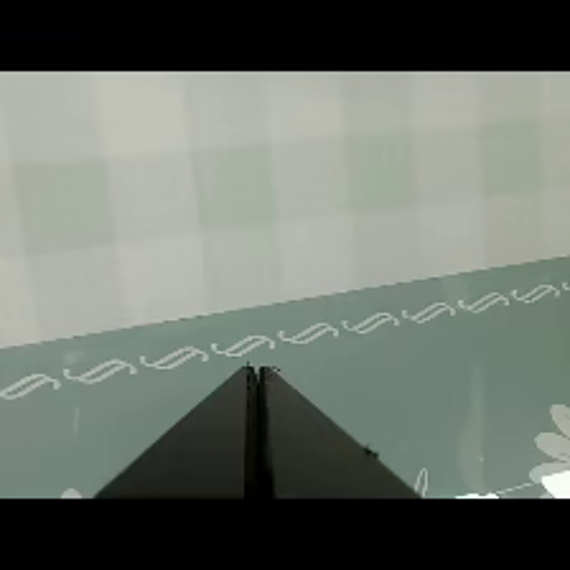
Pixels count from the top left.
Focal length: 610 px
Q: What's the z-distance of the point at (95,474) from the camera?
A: roughly 29.1 centimeters
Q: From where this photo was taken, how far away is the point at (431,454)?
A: roughly 34.7 centimeters
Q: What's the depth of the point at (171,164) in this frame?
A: roughly 28.4 centimeters
